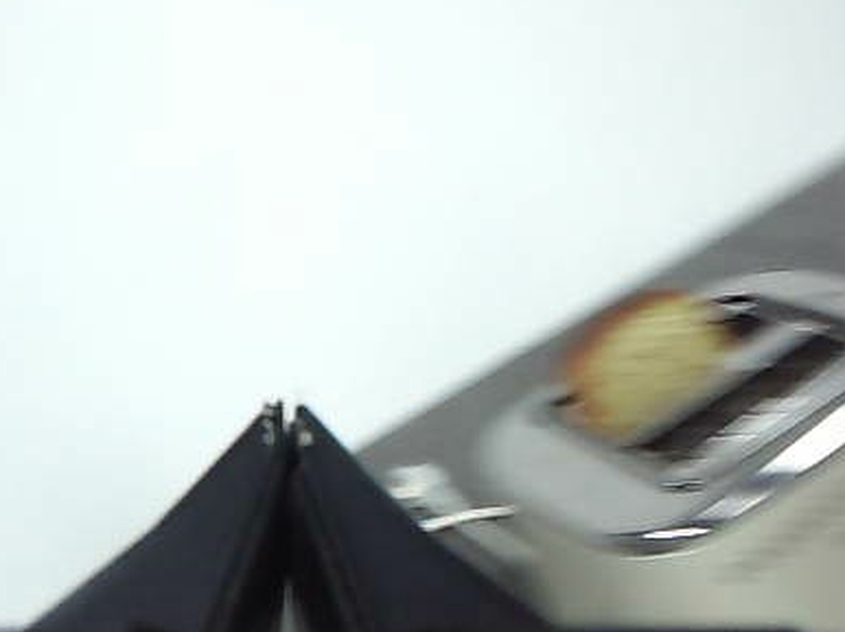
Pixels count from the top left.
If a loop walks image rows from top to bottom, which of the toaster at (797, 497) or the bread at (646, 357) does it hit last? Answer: The toaster.
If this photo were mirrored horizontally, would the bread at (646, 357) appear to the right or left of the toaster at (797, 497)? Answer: Right.
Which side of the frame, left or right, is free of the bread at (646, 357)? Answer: Left.
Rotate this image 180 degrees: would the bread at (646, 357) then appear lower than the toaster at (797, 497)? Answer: Yes.
